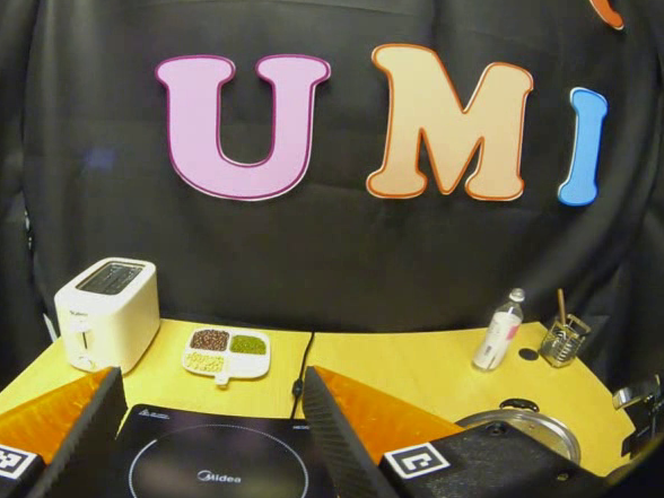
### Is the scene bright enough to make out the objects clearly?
Yes, the scene is well lit and the main objects are easy to make out.

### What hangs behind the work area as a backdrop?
A black cloth with large colourful letters on it hangs behind the work area.

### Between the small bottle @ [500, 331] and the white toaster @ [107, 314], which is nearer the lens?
the white toaster

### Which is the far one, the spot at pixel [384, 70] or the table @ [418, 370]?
the table @ [418, 370]

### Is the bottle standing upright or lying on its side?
Standing upright

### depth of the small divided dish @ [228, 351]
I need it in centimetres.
around 60.9 centimetres

